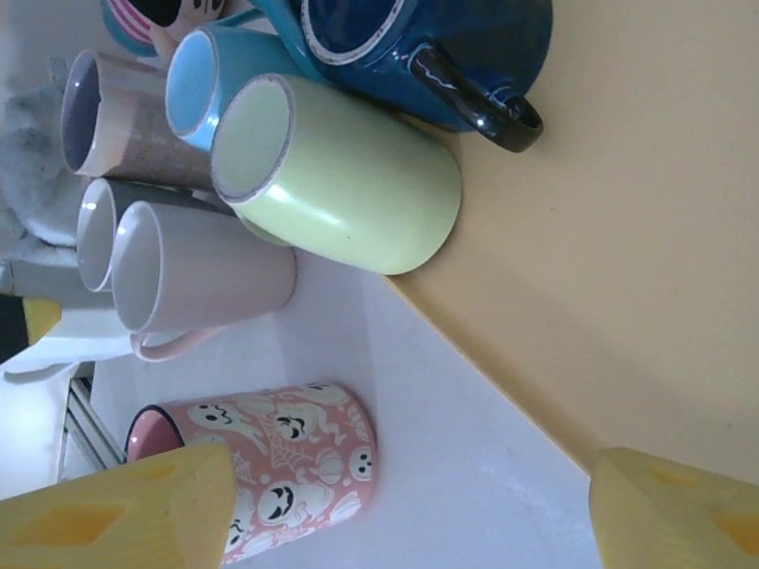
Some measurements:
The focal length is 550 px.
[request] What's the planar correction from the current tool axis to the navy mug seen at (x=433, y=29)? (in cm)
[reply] To line the gripper up with the navy mug seen at (x=433, y=29) in its own frame, it should move 0.8 centimetres right and 6.2 centimetres up.
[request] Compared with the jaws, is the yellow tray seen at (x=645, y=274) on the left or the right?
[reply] Going by the photo, right.
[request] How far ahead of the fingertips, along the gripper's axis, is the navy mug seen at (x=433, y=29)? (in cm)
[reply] Around 16.5 centimetres forward.
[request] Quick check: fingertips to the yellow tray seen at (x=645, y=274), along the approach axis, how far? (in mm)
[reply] The yellow tray seen at (x=645, y=274) is 131 millimetres ahead.
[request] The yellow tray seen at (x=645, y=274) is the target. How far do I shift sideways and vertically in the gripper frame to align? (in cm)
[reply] The sideways and vertical offset from the gripper's axis to the yellow tray seen at (x=645, y=274) is 9.5 centimetres right and 2.8 centimetres down.
